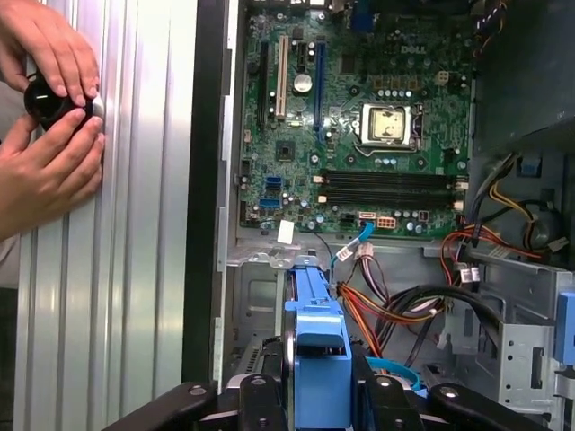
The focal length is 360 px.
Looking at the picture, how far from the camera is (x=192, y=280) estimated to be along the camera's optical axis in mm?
238

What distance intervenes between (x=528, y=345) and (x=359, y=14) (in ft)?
1.10

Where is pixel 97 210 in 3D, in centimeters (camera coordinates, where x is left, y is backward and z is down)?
(22.6, -42.0, -1.1)

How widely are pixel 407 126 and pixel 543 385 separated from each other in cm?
26.0

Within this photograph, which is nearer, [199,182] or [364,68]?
[199,182]

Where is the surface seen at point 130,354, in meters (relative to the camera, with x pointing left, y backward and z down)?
(0.187, -0.420, 0.160)

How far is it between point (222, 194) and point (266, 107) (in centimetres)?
18.2

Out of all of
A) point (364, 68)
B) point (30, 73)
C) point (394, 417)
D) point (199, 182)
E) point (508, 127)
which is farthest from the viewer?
point (30, 73)

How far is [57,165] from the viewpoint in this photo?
37.2 centimetres

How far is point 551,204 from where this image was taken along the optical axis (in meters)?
0.38

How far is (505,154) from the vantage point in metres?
0.37

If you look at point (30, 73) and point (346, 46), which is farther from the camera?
point (30, 73)

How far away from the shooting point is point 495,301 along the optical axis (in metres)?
0.31

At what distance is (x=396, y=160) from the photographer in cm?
38.3

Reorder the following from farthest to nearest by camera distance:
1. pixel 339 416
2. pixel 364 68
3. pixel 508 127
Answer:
pixel 364 68 > pixel 508 127 > pixel 339 416

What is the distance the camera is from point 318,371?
12.7 centimetres

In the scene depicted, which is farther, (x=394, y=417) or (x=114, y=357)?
(x=114, y=357)

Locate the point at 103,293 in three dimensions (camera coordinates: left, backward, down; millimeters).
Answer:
(219, -420, 87)

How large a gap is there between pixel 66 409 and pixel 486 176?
1.834 ft

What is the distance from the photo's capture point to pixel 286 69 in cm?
38.1

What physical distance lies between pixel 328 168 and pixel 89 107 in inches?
10.97

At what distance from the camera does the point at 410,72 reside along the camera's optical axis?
38.1 cm

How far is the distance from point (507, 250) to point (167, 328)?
0.38 metres
